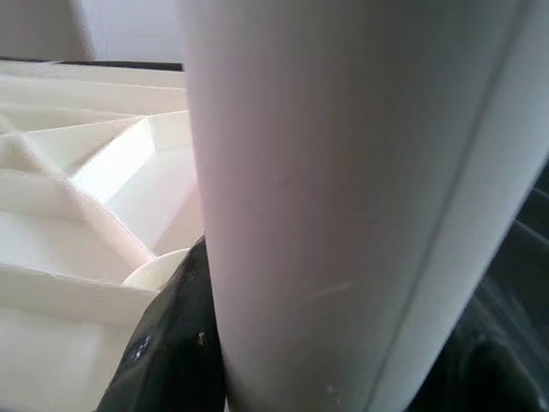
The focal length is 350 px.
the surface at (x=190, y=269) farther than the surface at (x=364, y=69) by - 29 millimeters
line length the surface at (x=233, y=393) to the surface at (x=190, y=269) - 24 millimeters
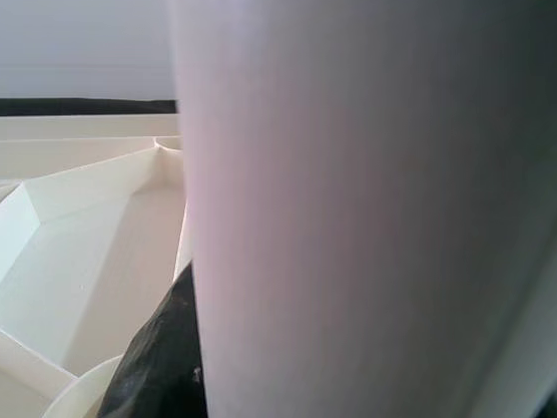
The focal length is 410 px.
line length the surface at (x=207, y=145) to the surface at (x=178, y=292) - 28 millimeters
